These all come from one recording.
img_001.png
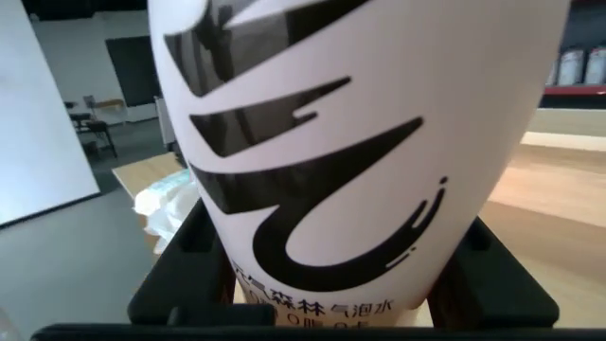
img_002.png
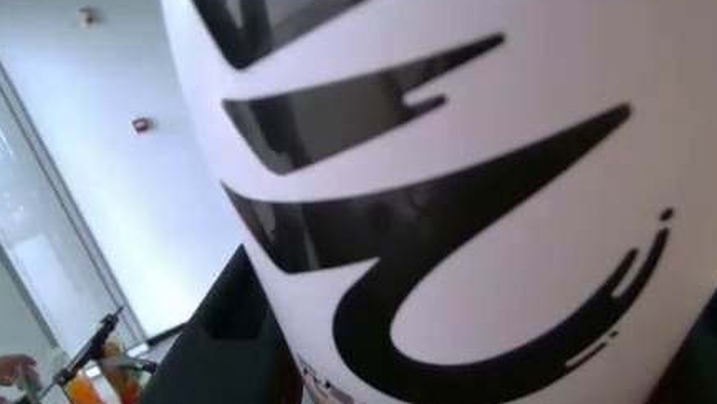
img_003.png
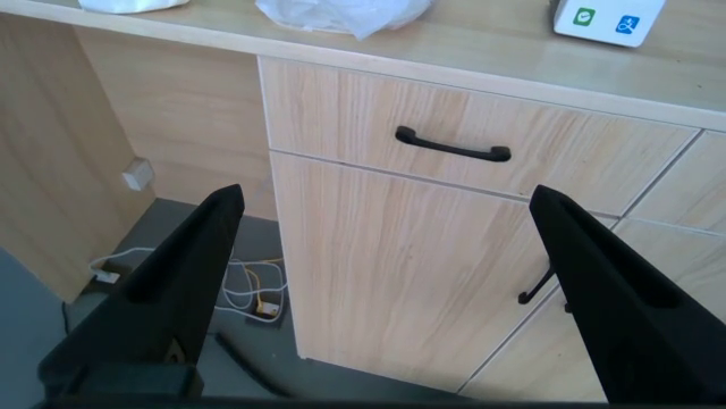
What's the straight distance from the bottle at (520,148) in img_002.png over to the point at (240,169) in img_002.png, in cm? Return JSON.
{"answer_cm": 3.0}
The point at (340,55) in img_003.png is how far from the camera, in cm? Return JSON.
{"answer_cm": 35.3}
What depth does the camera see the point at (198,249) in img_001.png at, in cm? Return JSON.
{"answer_cm": 8.3}
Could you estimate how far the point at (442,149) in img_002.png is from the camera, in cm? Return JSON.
{"answer_cm": 4.8}
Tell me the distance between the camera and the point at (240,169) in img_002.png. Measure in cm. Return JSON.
{"answer_cm": 6.0}
